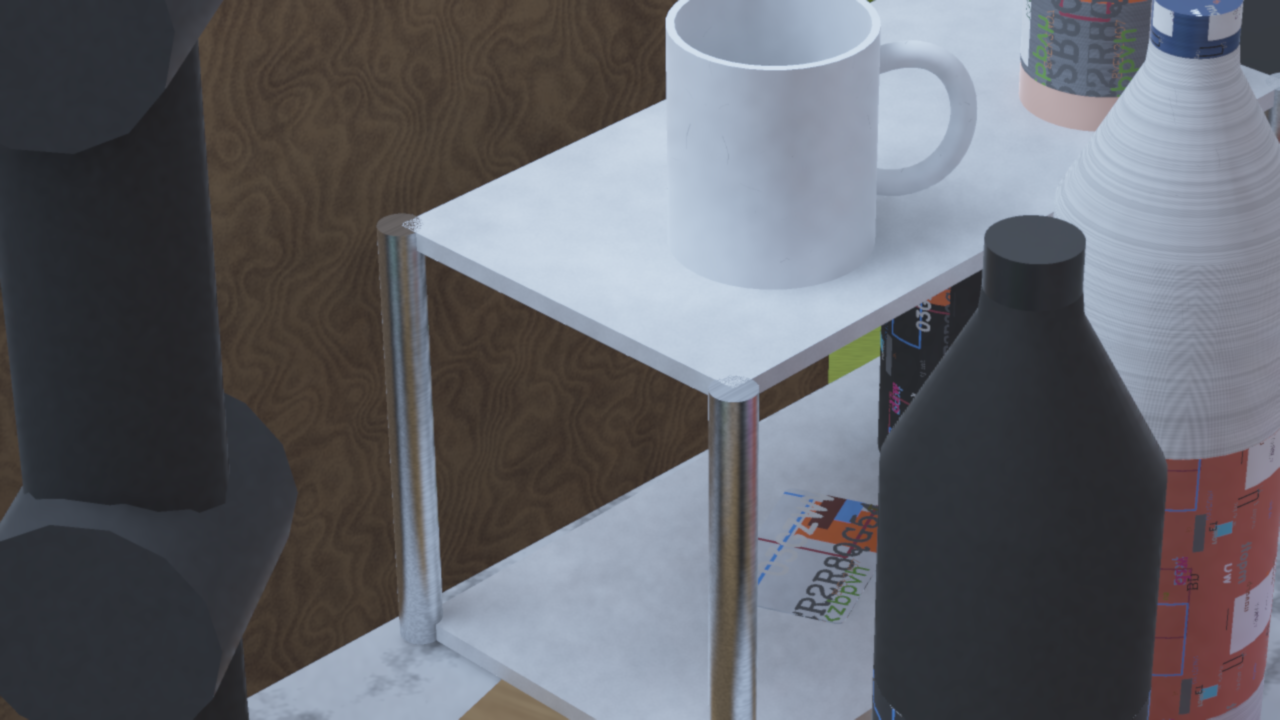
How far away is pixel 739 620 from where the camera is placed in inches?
48.68

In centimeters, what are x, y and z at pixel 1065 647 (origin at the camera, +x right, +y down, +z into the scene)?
(12.8, 8.7, 105.1)

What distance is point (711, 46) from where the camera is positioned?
127.8 centimetres

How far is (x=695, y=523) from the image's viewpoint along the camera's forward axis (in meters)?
1.446

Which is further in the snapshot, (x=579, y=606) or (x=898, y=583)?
(x=579, y=606)

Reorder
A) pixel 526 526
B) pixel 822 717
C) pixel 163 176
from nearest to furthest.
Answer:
1. pixel 163 176
2. pixel 822 717
3. pixel 526 526

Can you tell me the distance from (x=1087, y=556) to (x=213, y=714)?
0.285 meters

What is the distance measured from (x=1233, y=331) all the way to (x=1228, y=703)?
162mm

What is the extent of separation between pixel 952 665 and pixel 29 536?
0.926 ft

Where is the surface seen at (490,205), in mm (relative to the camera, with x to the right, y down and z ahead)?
(-56, -58, 1312)

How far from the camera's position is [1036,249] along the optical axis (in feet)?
3.352

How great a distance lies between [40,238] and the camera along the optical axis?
1.014 meters

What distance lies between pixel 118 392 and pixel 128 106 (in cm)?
10.7

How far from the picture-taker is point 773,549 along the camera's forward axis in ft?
4.684

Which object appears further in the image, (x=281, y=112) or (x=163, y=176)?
(x=281, y=112)

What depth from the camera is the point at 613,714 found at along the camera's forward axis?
52.52 inches

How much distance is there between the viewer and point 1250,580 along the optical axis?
125.2 cm
